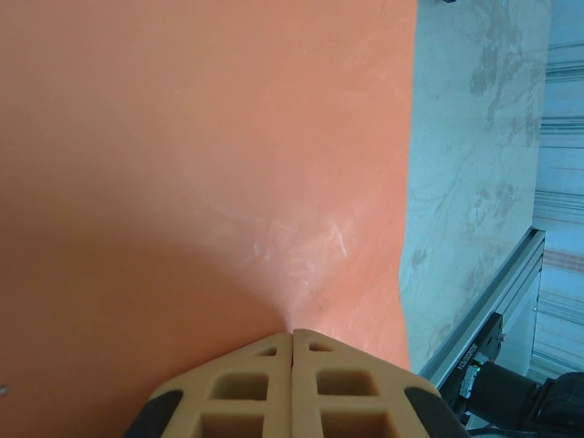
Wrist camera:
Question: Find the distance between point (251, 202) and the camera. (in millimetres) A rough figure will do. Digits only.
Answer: 76

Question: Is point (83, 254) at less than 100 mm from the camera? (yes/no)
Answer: yes

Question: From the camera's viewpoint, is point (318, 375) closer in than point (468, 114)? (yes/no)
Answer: yes

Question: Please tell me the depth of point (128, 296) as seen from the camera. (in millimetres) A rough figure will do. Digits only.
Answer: 62

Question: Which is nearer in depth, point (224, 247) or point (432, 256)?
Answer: point (224, 247)

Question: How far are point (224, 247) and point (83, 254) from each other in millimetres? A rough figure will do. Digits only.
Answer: 26

